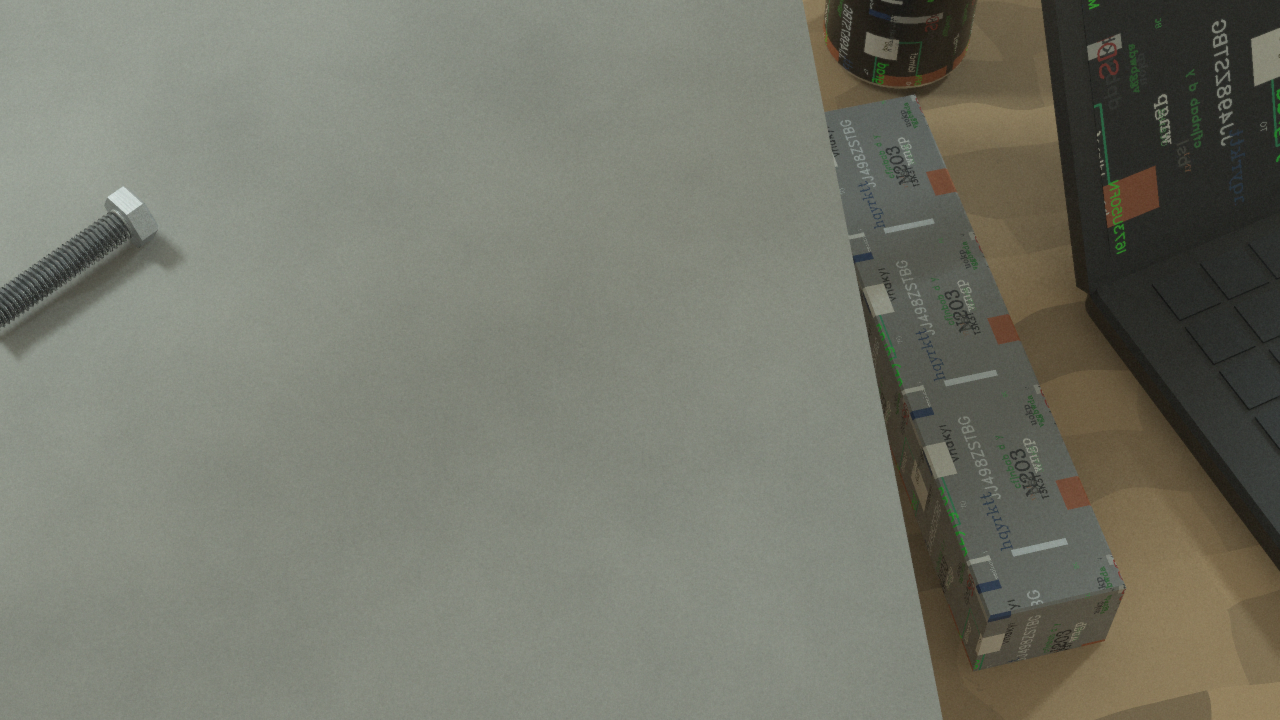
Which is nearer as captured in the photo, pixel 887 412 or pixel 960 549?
pixel 960 549

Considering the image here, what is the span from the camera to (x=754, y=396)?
17.43 inches

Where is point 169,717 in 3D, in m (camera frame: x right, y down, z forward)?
(-0.093, 0.071, 0.401)

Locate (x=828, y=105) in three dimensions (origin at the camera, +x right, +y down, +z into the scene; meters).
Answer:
(0.067, -0.091, 0.724)

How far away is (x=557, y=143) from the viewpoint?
0.483m

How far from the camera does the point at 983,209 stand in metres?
0.697

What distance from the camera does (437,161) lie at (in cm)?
48.0

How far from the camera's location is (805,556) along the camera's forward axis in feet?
1.379

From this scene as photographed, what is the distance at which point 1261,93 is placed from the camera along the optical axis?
65.7cm

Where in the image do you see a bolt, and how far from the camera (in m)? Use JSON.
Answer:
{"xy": [79, 253], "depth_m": 0.455}

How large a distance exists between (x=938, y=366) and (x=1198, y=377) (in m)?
0.090

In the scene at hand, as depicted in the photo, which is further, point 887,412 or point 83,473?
point 887,412

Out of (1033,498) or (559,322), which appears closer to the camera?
(559,322)

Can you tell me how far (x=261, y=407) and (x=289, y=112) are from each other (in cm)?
8.5

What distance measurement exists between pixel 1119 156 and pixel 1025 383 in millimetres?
86

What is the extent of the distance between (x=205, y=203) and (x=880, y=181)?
0.259 meters

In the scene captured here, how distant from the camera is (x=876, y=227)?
649 mm

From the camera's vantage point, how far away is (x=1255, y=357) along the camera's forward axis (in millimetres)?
647
